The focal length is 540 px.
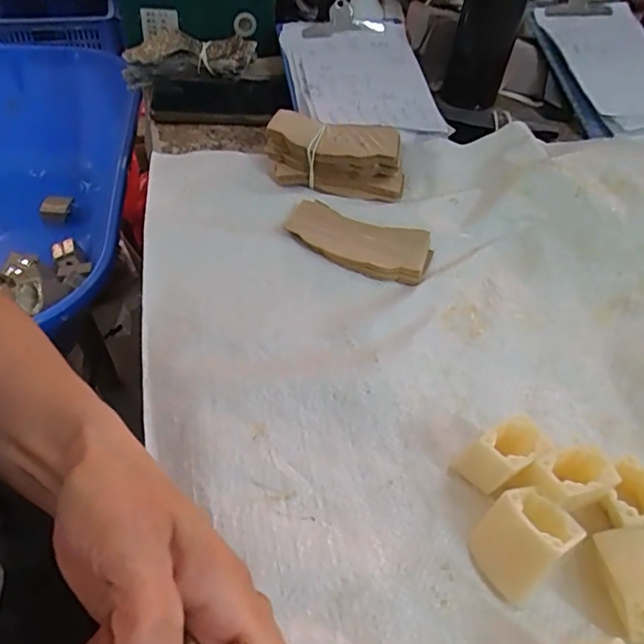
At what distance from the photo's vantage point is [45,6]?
1728mm

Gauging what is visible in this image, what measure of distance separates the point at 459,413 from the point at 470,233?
7.07 inches

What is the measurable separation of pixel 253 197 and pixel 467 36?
295 millimetres

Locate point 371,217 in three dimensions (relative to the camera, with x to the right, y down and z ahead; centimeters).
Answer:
(4.0, -8.6, 44.6)

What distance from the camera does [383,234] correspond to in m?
0.430

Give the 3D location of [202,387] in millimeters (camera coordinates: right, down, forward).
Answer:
(-73, 39, 326)

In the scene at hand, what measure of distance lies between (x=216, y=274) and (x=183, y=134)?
20.5 cm

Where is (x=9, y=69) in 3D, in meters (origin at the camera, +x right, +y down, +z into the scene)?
(-0.478, -0.385, 0.811)

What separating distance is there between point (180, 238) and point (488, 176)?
0.280m

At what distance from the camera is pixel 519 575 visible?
259 millimetres

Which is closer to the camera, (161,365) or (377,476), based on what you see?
(377,476)

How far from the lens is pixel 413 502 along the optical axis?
297mm

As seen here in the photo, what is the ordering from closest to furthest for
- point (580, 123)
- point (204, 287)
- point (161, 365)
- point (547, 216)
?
point (161, 365)
point (204, 287)
point (547, 216)
point (580, 123)

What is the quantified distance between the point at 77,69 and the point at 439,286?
2.299ft

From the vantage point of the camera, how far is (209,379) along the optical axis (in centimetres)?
32.9

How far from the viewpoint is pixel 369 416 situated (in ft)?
1.065

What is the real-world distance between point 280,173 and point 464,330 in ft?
0.725

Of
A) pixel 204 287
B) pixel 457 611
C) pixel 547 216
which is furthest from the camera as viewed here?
pixel 547 216

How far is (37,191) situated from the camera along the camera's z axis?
34.39 inches

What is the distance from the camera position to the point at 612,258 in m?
0.442

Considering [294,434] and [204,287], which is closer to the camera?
[294,434]

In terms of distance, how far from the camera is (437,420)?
13.08 inches

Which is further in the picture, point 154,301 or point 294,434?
point 154,301
